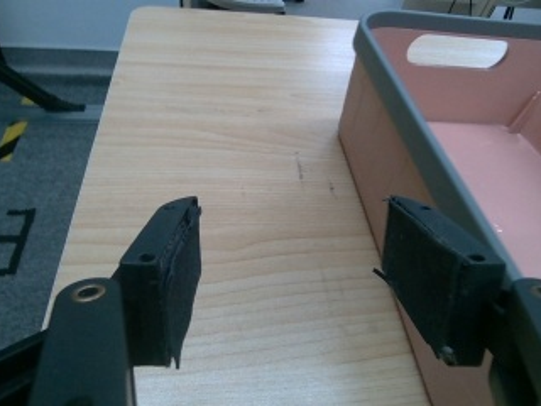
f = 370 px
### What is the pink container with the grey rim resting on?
The table

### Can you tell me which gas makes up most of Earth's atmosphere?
Nitrogen

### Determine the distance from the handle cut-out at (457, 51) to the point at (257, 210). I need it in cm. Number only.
36.6

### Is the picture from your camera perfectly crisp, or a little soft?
A little soft

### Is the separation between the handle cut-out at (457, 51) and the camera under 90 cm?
yes

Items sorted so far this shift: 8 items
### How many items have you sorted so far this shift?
8 items

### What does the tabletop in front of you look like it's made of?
Light wood or wood-effect laminate

